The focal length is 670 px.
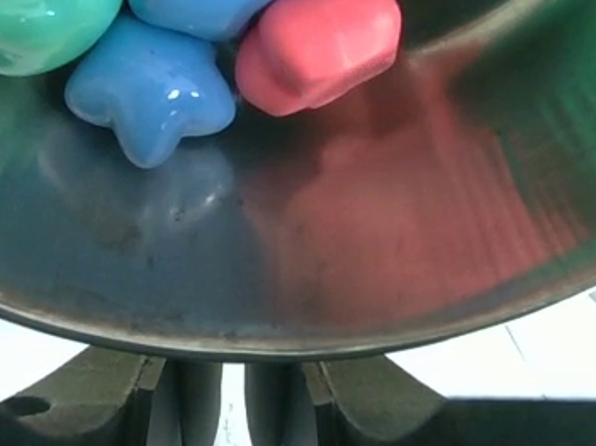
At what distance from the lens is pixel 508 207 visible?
85 millimetres

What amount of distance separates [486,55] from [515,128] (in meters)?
0.01

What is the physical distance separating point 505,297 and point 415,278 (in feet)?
0.03

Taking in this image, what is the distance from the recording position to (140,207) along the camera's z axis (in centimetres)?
8.6

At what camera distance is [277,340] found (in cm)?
7.9

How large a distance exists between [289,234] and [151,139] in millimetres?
22

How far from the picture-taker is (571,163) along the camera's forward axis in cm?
8.4

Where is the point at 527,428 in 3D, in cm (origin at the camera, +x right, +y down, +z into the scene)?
(1.1, 1.0, 3.4)

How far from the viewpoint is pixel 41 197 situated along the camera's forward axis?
0.08 m

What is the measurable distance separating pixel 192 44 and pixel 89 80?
14mm

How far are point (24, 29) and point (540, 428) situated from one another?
0.221ft

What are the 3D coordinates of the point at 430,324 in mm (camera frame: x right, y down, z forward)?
(15, 12, 79)

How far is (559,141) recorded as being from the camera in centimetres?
8.5

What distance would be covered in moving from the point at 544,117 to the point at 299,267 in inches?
1.44

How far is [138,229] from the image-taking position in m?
0.08

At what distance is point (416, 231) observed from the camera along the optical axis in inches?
3.37

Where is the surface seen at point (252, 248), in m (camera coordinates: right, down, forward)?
(-0.006, 0.003, 0.086)

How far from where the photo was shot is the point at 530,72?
0.09 meters
